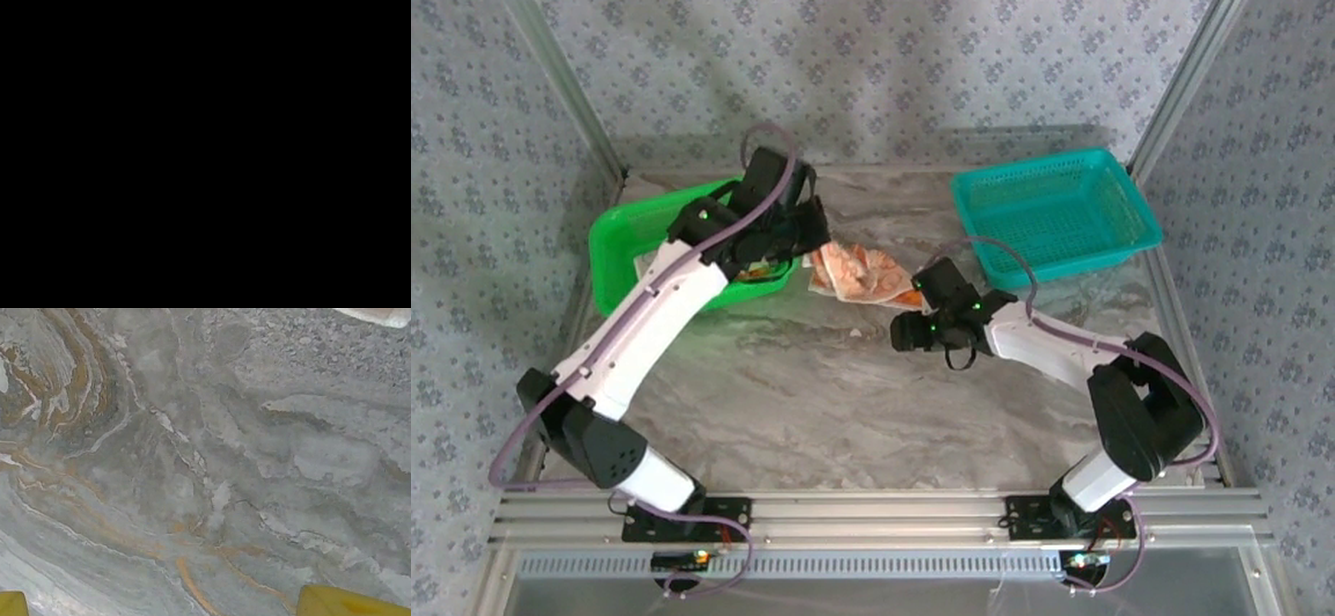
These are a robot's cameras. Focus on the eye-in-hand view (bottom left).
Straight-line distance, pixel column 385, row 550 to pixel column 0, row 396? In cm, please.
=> around 14.7cm
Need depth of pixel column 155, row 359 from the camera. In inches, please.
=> around 6.1in
